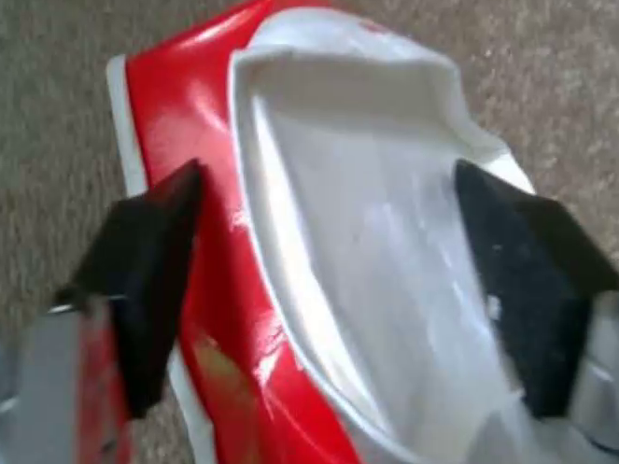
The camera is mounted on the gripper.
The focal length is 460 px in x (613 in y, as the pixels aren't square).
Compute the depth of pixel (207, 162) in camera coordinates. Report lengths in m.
0.121 meters.

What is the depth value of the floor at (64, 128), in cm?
14.3 centimeters.

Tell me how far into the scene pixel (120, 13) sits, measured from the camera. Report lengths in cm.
15.3 centimeters.

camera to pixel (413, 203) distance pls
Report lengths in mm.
121 millimeters.

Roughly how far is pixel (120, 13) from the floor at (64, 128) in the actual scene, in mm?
36 millimeters.

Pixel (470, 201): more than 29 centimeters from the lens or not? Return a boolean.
False

